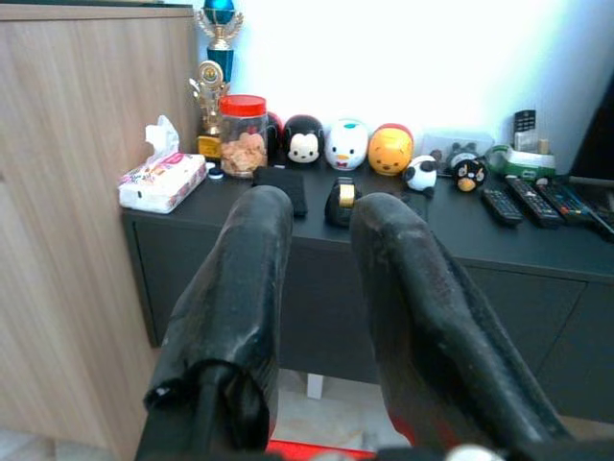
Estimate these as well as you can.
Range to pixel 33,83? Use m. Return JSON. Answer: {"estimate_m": 0.477}
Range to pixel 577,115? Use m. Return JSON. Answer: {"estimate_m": 0.849}
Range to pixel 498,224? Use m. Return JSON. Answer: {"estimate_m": 0.708}
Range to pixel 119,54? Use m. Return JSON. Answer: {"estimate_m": 0.626}
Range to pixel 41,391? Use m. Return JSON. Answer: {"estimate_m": 0.697}
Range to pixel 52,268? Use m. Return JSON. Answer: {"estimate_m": 0.544}
